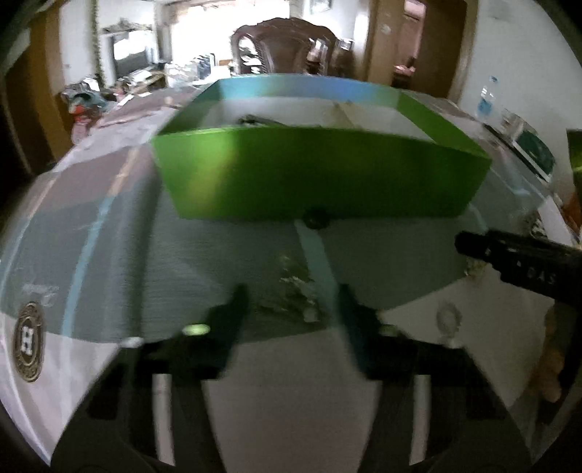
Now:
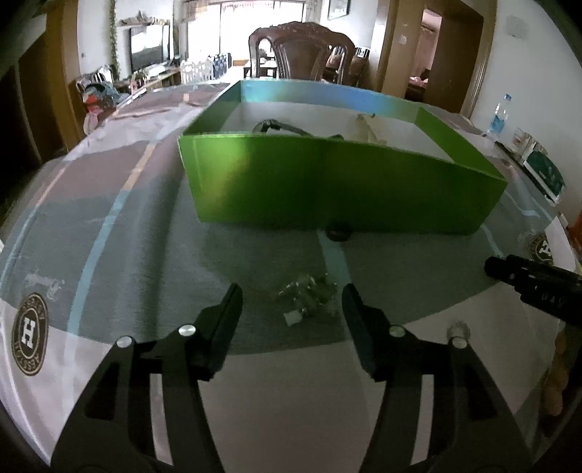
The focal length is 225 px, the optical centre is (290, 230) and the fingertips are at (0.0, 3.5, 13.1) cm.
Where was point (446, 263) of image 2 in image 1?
[432, 246]
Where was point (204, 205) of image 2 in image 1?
[184, 203]
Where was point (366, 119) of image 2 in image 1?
[342, 107]
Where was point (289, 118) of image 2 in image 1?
[268, 112]
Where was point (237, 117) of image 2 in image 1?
[215, 115]
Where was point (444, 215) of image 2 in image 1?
[426, 197]
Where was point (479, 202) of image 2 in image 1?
[464, 182]
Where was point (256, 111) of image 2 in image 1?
[235, 108]
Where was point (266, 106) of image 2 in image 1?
[244, 102]
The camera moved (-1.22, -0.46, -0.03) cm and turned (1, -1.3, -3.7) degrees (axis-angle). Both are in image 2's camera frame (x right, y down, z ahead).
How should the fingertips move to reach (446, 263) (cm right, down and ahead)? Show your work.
In image 1: (432, 246)
Lens distortion: too large to triangulate
Depth: about 16.2 cm
Right of the camera: about 13.7 cm
Down from the camera: about 2.9 cm
From the fingertips = (right, down, depth) - fingertips = (13.7, 2.9, 16.2) - (0.0, 3.5, 13.1) = (13.7, -0.6, 3.1) cm
If I closed now, would that point be between the fingertips? no
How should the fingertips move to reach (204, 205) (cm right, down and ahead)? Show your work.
In image 1: (184, 203)
Lens distortion: too large to triangulate
Depth: about 15.1 cm
Right of the camera: about -6.1 cm
Down from the camera: about -1.8 cm
From the fingertips = (right, down, depth) - fingertips = (-6.1, -1.8, 15.1) - (0.0, 3.5, 13.1) = (-6.1, -5.3, 2.0) cm
If I closed now, would that point be between the fingertips? no
